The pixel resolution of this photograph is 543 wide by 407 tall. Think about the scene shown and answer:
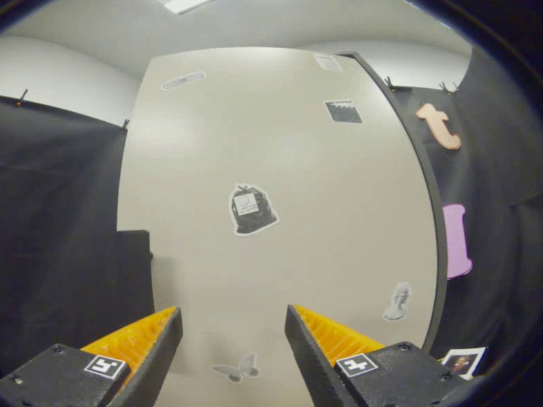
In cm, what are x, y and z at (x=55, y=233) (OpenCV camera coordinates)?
(-88.6, 11.8, 58.3)

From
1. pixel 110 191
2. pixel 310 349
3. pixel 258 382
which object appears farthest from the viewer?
pixel 110 191

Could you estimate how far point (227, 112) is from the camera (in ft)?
1.161

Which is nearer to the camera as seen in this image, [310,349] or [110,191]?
[310,349]

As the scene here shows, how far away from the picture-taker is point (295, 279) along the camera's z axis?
271mm

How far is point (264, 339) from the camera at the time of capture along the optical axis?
0.250m

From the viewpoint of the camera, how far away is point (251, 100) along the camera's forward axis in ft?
1.173

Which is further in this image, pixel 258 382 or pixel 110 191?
pixel 110 191

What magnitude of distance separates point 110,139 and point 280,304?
1283 mm

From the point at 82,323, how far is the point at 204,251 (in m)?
0.886

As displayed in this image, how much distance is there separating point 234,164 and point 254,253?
0.150m

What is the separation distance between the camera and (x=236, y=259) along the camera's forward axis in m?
0.285

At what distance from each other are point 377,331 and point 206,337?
0.250 meters

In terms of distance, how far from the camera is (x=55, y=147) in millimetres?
639

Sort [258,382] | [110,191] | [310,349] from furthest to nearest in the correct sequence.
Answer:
[110,191], [258,382], [310,349]

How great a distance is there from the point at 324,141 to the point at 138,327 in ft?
1.101

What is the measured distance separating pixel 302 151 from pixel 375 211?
0.142 metres

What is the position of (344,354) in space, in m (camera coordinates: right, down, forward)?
(0.040, 0.078, 0.078)

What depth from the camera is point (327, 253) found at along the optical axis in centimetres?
27.7

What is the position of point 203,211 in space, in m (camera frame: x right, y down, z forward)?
(-0.097, 0.012, 0.307)

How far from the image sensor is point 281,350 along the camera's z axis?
9.55 inches

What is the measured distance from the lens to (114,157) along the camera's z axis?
0.973 m
